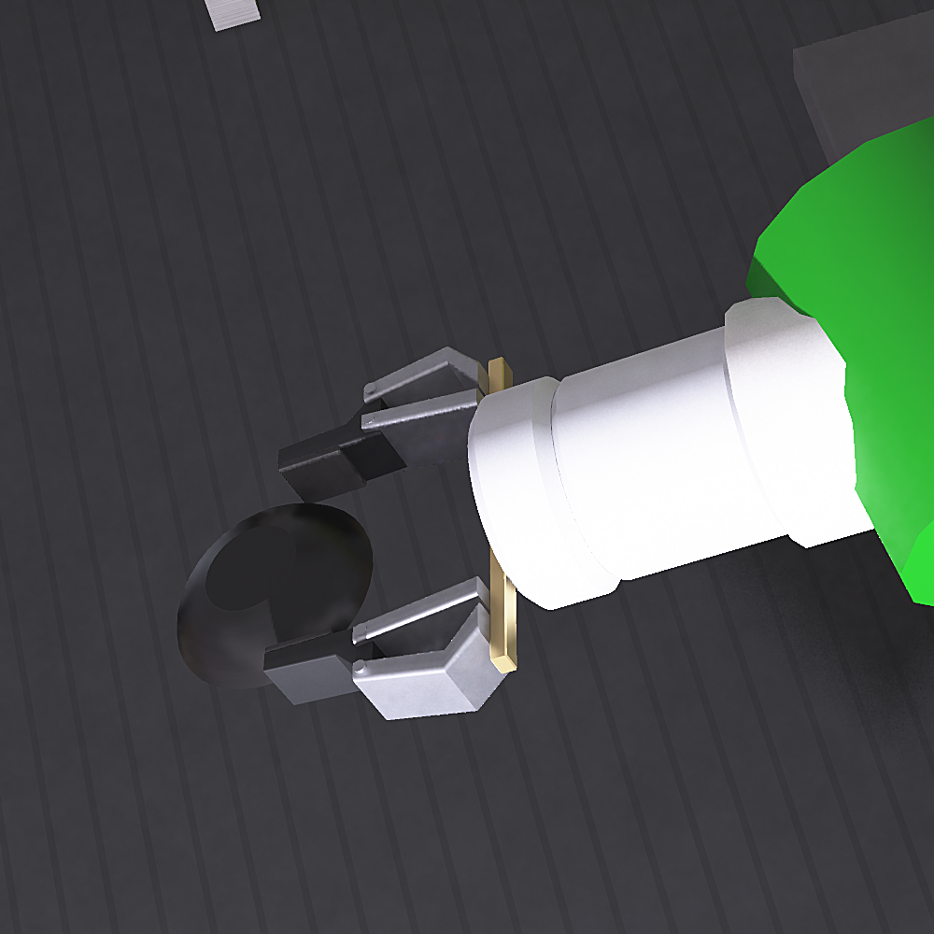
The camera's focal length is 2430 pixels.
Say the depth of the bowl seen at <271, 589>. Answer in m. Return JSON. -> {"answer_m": 0.84}
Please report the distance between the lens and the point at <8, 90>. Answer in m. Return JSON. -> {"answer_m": 2.28}
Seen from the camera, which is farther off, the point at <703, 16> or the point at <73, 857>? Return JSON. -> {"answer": "point at <703, 16>"}
